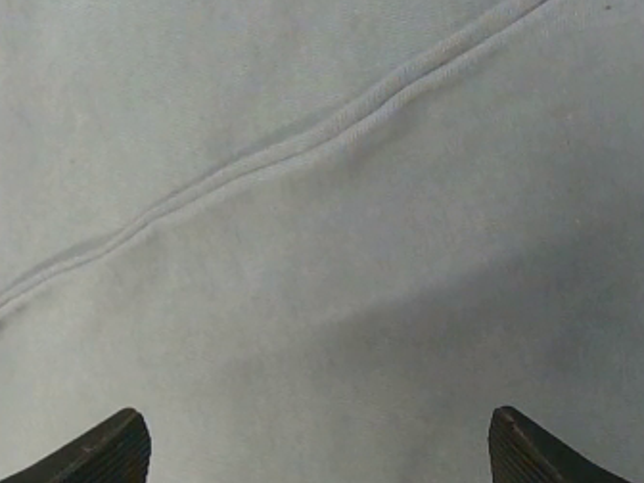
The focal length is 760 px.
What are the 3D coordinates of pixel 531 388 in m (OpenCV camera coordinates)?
(0.047, 0.033, 0.166)

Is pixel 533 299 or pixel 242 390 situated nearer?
pixel 533 299

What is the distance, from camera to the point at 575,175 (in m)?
0.154

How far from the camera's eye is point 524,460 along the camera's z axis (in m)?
0.120

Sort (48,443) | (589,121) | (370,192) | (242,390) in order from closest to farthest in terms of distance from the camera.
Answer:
(589,121) < (370,192) < (242,390) < (48,443)

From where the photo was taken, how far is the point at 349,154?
17.3cm

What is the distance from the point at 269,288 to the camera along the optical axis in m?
0.188

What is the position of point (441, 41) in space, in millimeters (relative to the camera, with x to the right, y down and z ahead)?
(25, -41, 160)

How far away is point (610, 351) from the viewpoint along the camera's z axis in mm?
157

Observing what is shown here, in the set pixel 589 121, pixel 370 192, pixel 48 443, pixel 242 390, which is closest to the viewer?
pixel 589 121

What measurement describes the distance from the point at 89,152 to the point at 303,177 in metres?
0.062

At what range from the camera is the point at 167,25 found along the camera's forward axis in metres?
0.185

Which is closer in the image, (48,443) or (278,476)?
(278,476)

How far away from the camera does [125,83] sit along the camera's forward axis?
0.633 ft

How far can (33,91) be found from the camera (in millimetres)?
205

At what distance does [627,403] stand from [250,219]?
0.097m

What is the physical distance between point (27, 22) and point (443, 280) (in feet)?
0.410

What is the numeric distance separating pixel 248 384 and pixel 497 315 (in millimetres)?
69

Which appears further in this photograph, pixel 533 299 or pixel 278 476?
pixel 278 476

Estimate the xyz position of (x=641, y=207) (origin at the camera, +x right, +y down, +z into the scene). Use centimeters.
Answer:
(6.4, -0.7, 15.0)

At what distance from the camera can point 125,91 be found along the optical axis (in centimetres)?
19.3

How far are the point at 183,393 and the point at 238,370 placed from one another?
0.066 ft
